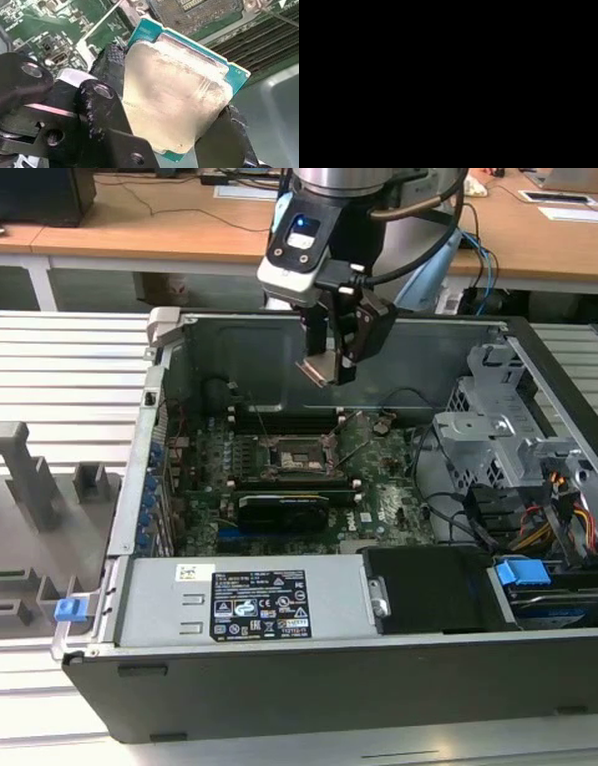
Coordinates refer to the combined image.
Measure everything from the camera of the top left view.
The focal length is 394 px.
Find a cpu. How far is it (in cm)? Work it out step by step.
Location: (174, 96)
Edges: (124, 68), (214, 118)
Size in pixels = √((214 - 124)² + (118 - 68)²) = 103 px
Real size ≈ 3.8 cm
Distance from the camera = focal length × real size / size in pixels = 394 × 3.8 / 103 = 14.5 cm
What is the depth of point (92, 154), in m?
0.094
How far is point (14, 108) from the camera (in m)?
0.098
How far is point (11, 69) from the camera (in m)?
0.100
